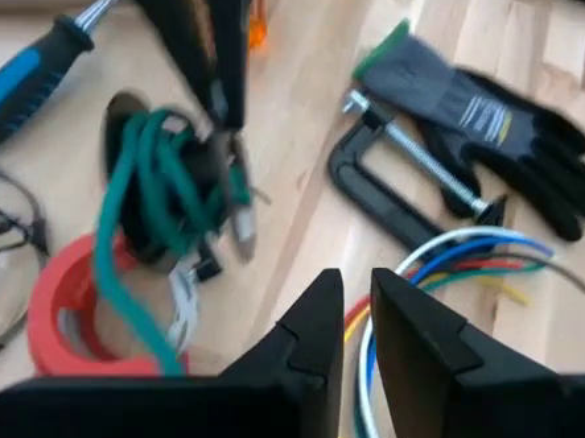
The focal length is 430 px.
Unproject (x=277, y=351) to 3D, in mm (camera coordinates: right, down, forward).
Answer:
(-2, 20, 64)

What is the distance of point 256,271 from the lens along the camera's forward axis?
32.4 cm

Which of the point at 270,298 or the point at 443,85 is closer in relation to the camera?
the point at 270,298

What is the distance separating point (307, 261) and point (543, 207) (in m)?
0.206

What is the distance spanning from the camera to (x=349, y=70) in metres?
0.392

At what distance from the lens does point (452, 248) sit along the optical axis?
322mm

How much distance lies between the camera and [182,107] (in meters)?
0.364

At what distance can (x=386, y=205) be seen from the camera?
34.2cm

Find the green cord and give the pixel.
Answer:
(139, 321)

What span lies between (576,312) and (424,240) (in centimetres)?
14.0

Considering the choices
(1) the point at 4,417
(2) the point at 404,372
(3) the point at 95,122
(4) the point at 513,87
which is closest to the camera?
(1) the point at 4,417

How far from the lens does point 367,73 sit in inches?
14.32

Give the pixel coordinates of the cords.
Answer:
(470, 252)

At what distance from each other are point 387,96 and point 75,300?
0.928 feet

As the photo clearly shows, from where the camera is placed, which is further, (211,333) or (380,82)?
(380,82)

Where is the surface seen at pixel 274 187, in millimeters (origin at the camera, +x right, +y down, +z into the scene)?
(-15, -25, 347)

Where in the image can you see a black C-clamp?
(399, 181)

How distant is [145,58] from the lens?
0.376 m

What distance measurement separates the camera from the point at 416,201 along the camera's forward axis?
35.4cm

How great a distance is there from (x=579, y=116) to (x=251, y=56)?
1.050ft
